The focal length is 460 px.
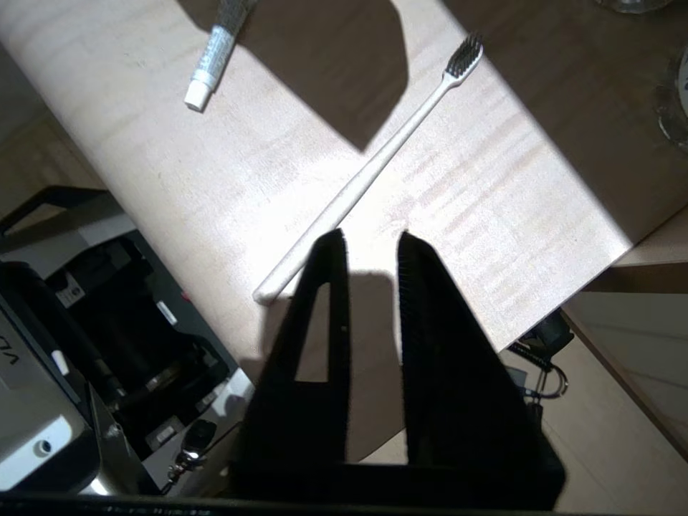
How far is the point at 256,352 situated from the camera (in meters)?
0.23

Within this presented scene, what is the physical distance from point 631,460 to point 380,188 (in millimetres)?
976

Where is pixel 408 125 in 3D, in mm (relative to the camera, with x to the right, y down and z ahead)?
(33, -67, 235)

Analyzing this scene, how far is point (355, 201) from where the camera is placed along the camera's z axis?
0.23 metres

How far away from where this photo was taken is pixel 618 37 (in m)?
0.25

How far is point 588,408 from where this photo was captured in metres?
0.97

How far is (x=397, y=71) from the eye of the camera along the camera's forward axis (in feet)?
0.80

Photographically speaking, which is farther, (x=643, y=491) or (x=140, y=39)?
(x=643, y=491)

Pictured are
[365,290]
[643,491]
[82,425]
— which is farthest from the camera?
[643,491]

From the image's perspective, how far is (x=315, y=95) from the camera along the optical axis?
0.791 ft

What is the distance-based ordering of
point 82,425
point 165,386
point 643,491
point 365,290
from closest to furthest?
point 365,290
point 82,425
point 165,386
point 643,491

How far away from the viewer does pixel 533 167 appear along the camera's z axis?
0.781ft

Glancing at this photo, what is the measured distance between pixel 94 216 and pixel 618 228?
678 millimetres

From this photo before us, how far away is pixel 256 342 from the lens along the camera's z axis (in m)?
0.23

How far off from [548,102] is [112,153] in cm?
22.9

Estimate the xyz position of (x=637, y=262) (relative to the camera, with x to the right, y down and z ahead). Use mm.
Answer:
(135, 2, 216)

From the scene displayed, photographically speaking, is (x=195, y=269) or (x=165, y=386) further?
(x=165, y=386)

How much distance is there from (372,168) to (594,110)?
0.12 m

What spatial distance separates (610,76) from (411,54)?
4.11 inches

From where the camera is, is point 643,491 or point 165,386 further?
point 643,491

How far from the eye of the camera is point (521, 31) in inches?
9.66

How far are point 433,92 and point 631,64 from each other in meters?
0.10

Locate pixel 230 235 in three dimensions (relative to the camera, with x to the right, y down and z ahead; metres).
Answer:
(-0.058, -0.012, 0.234)
